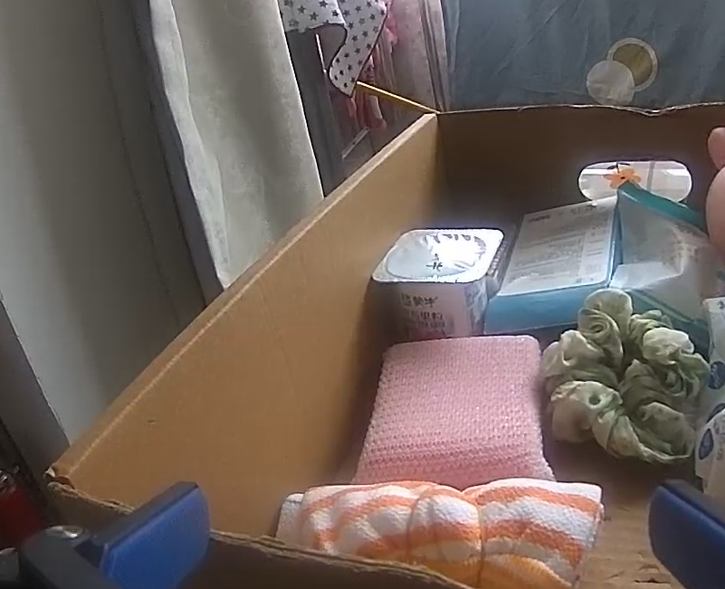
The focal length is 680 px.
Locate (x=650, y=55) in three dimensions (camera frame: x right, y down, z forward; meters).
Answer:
(0.665, -0.580, 1.429)

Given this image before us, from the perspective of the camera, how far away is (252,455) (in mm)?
240

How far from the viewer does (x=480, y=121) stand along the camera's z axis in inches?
18.55

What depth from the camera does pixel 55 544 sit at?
0.087m

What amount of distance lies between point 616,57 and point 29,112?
1301mm

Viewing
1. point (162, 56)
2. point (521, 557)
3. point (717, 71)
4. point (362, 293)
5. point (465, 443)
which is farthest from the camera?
point (717, 71)

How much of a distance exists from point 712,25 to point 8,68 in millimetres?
1407

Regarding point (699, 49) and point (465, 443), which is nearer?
point (465, 443)

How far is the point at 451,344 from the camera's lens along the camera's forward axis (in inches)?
12.76

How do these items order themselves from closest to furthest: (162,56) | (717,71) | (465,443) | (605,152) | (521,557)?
(521,557) < (465,443) < (605,152) < (162,56) < (717,71)

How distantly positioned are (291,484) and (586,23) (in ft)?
4.991

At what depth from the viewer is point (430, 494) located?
0.221 m

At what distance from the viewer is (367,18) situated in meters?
1.234

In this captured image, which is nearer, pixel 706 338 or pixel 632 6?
pixel 706 338

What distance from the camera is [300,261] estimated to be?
0.279m

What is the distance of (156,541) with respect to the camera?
0.347ft

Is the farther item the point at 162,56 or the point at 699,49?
the point at 699,49

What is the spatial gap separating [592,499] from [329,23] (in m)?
1.016

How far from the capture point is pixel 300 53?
3.783 feet

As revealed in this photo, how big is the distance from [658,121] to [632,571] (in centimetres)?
31.6

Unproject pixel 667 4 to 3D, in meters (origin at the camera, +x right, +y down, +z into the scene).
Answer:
(0.685, -0.691, 1.350)

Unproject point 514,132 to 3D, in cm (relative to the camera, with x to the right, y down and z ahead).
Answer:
(10.8, -11.8, 47.0)

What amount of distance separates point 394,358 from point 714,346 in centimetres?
15.1
